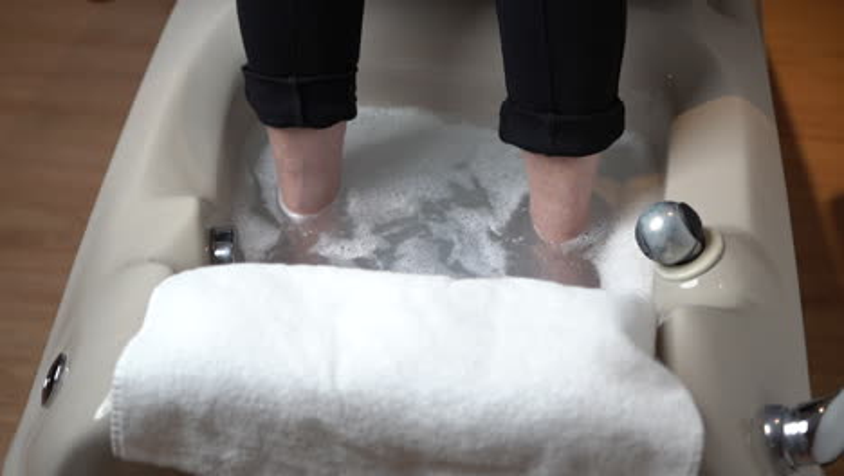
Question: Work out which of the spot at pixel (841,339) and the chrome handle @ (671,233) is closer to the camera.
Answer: chrome handle @ (671,233)

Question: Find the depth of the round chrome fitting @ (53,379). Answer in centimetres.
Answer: 164.8

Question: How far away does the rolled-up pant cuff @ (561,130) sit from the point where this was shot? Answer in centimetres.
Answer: 167.6

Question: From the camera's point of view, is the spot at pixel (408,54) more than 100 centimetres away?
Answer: yes

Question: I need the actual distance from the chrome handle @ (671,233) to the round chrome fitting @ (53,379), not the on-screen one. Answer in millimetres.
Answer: 631

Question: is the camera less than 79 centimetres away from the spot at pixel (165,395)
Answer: no

